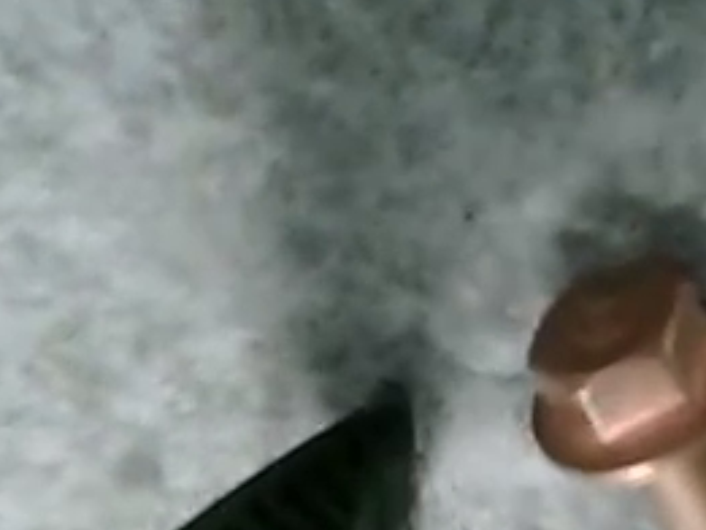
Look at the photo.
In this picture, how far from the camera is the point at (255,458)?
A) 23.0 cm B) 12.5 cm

B

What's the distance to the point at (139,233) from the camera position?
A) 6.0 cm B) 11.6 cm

B

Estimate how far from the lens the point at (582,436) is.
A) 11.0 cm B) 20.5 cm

A

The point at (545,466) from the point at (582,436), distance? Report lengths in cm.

1.4 cm.

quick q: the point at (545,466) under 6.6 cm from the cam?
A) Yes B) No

B

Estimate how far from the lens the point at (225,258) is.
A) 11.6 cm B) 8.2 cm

A

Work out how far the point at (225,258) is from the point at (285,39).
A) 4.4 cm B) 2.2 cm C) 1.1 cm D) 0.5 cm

B

